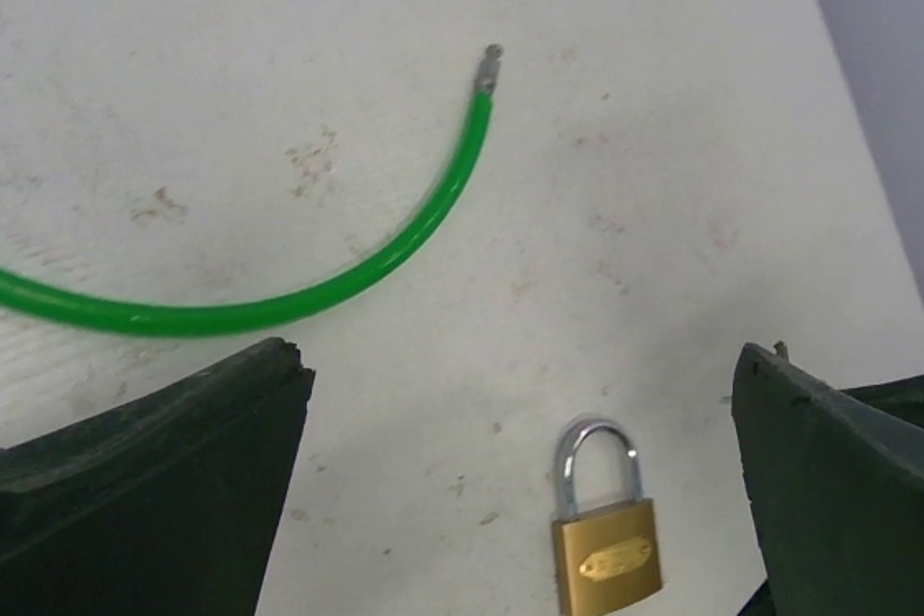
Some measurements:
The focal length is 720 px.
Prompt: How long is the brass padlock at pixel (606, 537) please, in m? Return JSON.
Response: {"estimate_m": 0.101}

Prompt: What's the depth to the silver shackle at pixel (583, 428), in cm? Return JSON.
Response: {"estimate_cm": 39.6}

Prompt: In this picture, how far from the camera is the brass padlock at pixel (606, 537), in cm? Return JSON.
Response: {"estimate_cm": 38.3}

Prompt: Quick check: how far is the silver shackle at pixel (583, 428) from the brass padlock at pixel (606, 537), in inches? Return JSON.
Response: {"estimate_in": 2.3}

